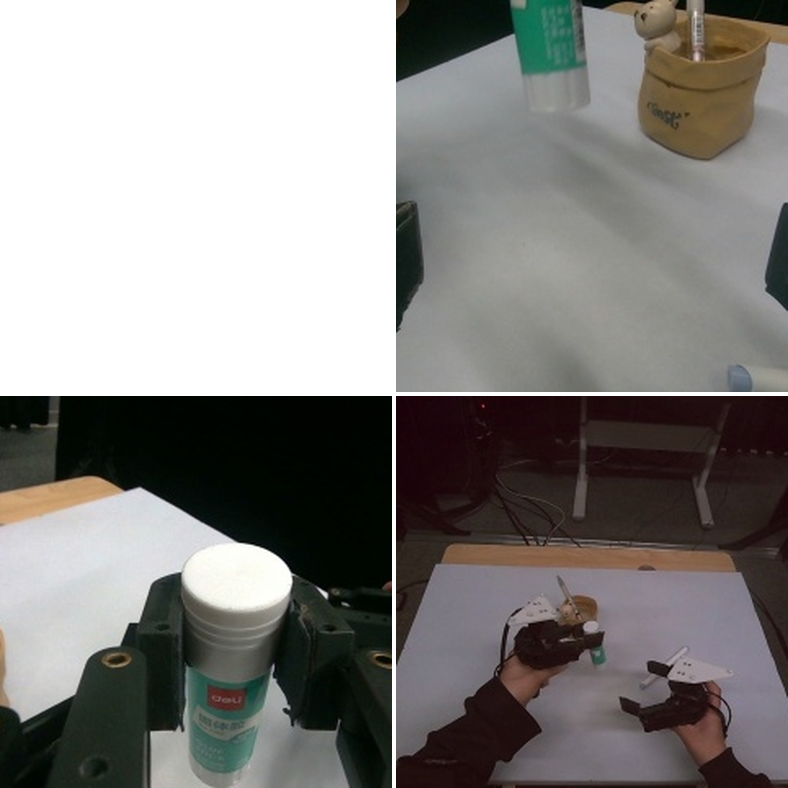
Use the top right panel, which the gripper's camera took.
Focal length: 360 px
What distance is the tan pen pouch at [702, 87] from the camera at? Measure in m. Roughly 0.231 m.
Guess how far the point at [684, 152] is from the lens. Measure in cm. Roughly 27.3 cm.
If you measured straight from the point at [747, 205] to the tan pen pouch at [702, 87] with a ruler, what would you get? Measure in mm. Roughly 80 mm.
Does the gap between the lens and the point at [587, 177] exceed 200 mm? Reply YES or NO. YES.
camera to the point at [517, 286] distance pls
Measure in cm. Roughly 20.7 cm.
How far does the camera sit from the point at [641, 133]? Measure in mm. Roughly 308 mm.
